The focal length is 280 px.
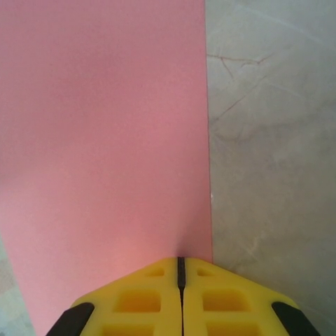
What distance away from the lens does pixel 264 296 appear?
0.210ft

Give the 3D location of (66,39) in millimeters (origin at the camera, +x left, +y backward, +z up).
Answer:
(34, -93, 43)

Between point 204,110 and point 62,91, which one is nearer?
point 204,110

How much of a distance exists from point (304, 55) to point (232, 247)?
52 millimetres

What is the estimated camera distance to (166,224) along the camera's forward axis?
0.091 metres

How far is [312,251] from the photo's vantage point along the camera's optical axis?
63 millimetres

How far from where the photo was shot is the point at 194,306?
0.061m

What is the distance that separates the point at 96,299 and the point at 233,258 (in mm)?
39

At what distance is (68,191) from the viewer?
4.85 inches

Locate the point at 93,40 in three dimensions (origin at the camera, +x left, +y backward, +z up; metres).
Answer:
(0.023, -0.085, 0.039)

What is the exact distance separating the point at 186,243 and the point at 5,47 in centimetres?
10.9

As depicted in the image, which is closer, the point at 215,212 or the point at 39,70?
the point at 215,212

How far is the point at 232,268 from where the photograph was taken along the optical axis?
8.0cm

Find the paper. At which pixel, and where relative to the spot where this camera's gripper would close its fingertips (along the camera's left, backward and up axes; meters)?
(90,140), offset (0.033, -0.008, 0.045)

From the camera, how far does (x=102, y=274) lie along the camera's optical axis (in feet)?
0.420

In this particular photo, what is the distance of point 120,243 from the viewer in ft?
0.361

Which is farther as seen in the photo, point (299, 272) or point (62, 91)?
point (62, 91)
